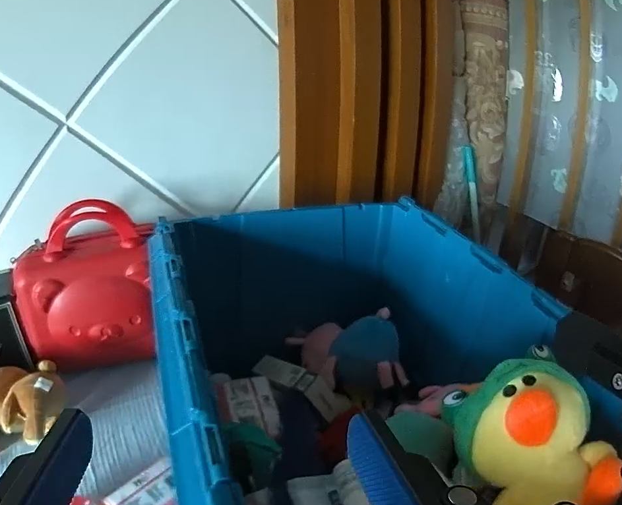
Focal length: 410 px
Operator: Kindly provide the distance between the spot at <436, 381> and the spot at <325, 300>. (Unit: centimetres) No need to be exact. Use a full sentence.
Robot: The straight-line distance between the spot at <436, 381> and the spot at <325, 300> is 23 centimetres.
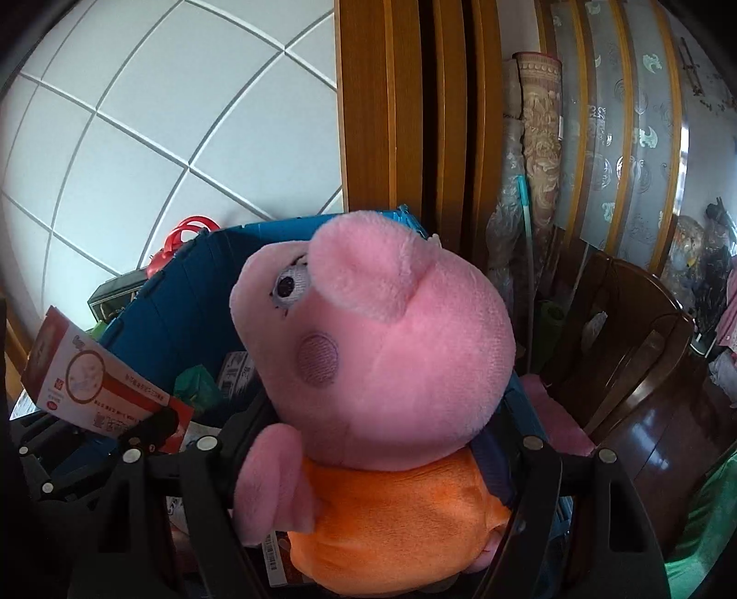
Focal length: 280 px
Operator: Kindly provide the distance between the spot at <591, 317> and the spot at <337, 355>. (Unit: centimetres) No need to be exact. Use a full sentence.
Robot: The straight-line distance between the spot at <591, 317> and the spot at <337, 355> is 97 centimetres.
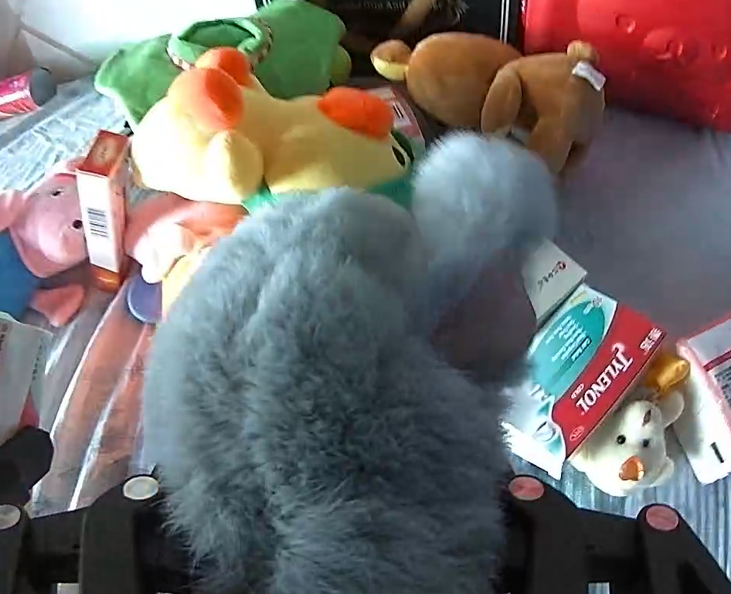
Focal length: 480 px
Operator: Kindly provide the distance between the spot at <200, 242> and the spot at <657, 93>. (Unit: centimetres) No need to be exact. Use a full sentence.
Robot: The straight-line distance between the spot at <200, 242> and the spot at <657, 93> is 45 centimetres.
